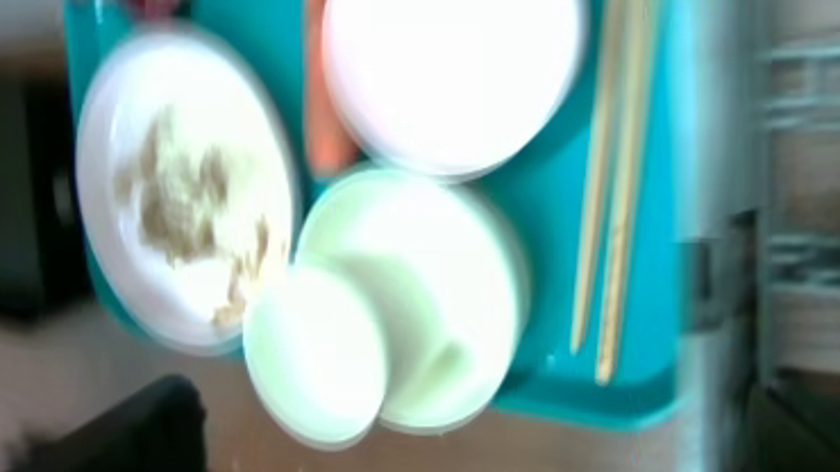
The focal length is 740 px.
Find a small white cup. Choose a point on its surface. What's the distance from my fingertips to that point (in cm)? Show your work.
Where the fingertips would meet: at (473, 416), depth ≈ 9.5 cm
Small white cup: at (312, 355), depth ≈ 30.9 cm
Ahead = object depth - fingertip depth = 30.9 - 9.5 = 21.4 cm
Right of the fingertips ≈ -6.8 cm
Down from the fingertips ≈ 5.3 cm
Distance = sqrt(ahead^2 + right^2 + down^2) = sqrt(21.4^2 + (-6.8)^2 + 5.3^2) = 23.1 cm
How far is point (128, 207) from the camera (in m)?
0.48
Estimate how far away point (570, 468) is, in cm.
35.6
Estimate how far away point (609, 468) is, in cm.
34.6
